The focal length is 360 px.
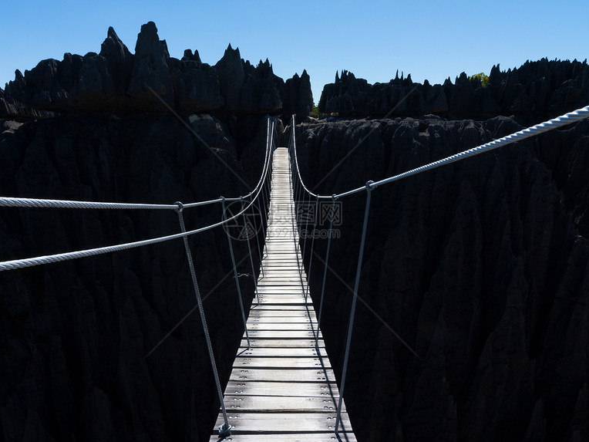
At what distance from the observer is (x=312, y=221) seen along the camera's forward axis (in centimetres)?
1103

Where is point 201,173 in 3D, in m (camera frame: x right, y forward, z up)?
(-3.73, 14.34, 1.89)

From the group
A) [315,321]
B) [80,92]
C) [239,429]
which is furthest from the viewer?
[80,92]

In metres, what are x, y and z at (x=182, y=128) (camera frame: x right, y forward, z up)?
(-4.89, 15.55, 4.03)

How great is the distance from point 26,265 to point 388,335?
32.5 feet

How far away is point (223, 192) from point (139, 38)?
8.09 metres

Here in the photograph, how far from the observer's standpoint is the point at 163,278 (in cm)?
1299

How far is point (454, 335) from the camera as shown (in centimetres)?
1045

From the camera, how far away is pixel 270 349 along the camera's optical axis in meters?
3.03

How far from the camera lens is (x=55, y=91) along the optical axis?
50.2 feet

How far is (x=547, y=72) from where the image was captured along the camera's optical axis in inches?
900

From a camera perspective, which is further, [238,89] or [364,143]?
[238,89]

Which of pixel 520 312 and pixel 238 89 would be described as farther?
pixel 238 89

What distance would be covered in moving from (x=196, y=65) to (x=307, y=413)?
58.5ft

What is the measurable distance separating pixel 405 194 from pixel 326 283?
3883 mm

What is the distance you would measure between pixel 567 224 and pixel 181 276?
12390 mm

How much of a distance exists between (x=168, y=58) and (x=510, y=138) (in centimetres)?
1806

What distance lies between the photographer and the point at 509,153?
1158 centimetres

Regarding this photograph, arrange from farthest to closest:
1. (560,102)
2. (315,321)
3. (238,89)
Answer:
(560,102) > (238,89) > (315,321)

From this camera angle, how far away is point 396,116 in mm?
19686

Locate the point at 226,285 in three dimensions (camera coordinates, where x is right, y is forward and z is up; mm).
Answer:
(-2471, 12970, -2338)

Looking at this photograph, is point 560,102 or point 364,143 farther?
point 560,102

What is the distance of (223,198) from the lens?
2.96m
